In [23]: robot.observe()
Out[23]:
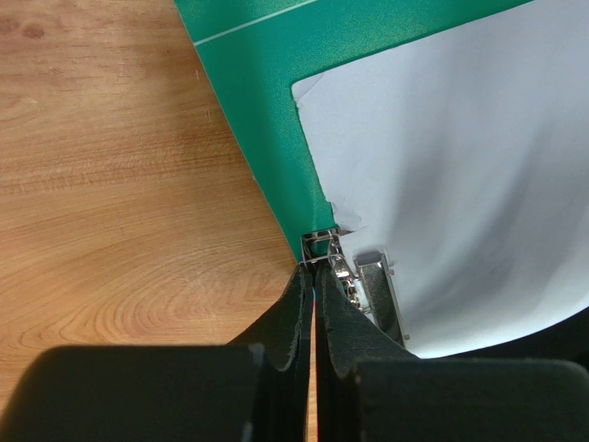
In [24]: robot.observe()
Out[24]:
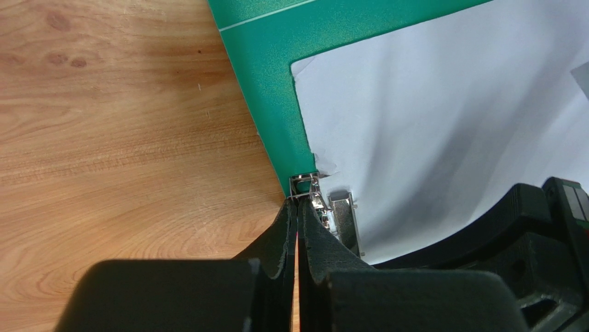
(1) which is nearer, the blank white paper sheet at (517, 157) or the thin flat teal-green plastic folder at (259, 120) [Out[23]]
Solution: The thin flat teal-green plastic folder.
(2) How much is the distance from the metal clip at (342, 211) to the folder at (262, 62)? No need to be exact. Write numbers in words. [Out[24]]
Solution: Nine centimetres.
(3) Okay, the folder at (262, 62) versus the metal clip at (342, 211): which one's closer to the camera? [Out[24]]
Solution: The folder.
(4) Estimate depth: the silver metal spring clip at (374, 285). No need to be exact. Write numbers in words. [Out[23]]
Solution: Sixteen centimetres.
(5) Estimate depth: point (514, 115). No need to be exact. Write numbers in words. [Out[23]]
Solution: Twelve centimetres.
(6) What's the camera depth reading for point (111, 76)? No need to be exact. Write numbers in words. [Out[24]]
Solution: Nine centimetres.
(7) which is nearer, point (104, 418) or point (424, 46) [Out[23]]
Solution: Point (104, 418).
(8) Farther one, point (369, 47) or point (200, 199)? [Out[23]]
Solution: Point (200, 199).
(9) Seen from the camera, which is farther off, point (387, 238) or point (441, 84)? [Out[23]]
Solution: Point (387, 238).
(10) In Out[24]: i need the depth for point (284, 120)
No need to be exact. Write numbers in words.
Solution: Twelve centimetres.
